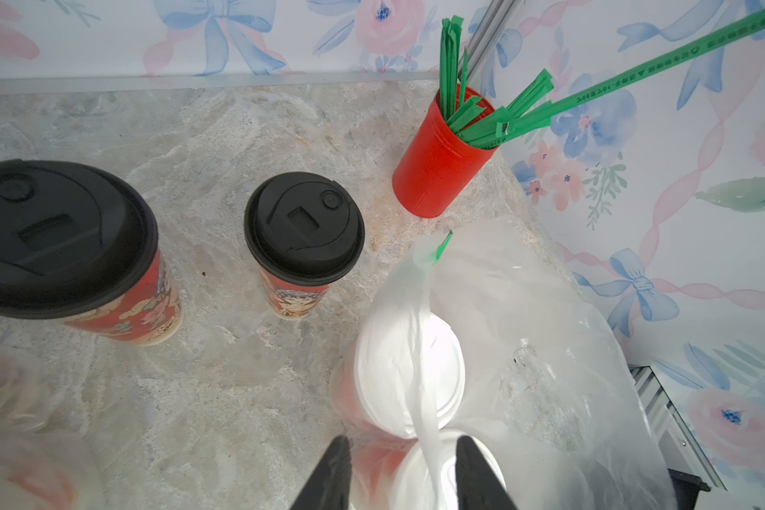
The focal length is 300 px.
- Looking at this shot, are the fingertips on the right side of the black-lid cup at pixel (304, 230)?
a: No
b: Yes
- b
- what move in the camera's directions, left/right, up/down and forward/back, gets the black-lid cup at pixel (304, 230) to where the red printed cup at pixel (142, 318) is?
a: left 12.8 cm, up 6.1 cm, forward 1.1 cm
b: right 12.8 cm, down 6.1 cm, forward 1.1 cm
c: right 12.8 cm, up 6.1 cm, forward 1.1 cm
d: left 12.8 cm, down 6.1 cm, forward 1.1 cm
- d
